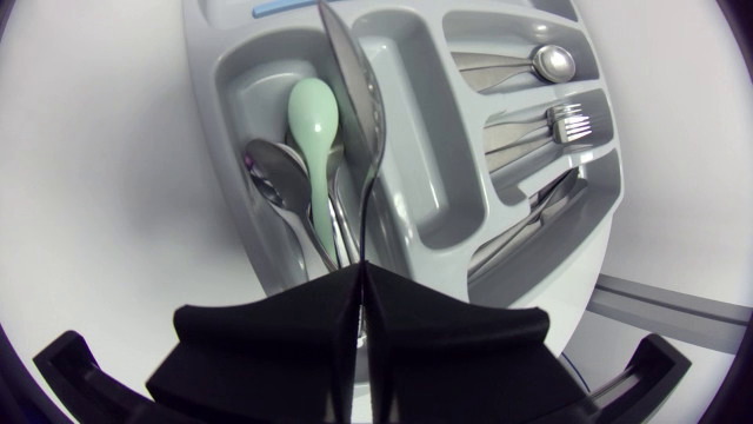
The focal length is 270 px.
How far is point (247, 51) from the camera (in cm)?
10.3
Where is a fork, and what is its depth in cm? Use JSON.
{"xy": [568, 124], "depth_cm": 21.4}
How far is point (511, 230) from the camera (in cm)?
19.5
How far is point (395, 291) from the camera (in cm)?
7.1
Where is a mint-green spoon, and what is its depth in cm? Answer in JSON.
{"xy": [312, 104], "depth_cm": 12.0}
